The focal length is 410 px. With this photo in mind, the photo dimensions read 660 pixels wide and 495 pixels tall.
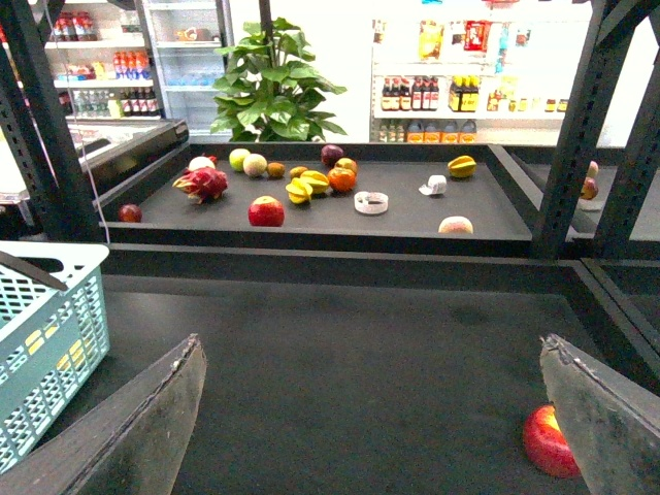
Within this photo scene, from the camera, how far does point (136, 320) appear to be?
0.776 metres

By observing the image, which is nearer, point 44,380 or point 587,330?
point 44,380

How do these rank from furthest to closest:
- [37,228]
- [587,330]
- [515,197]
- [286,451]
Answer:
1. [515,197]
2. [37,228]
3. [587,330]
4. [286,451]

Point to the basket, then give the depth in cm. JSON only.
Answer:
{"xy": [52, 352], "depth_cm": 54.0}

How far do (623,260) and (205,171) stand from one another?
111.2 centimetres

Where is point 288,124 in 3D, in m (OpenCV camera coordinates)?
(-0.239, -0.733, 2.339)

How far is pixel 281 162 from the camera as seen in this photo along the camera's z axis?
160.2cm

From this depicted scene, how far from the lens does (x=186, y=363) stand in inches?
3.44

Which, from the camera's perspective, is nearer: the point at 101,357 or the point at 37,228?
the point at 101,357

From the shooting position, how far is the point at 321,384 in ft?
2.097

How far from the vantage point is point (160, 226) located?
3.182 ft

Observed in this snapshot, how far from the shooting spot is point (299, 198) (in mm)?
1226

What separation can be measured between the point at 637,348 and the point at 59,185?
3.718 feet

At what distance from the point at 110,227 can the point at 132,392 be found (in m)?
1.016

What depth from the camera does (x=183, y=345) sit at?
3.69 inches

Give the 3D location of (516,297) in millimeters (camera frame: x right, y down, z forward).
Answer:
(369, 89, 811)

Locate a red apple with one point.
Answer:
[549, 442]

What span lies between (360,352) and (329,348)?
0.053 metres

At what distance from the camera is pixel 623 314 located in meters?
0.683
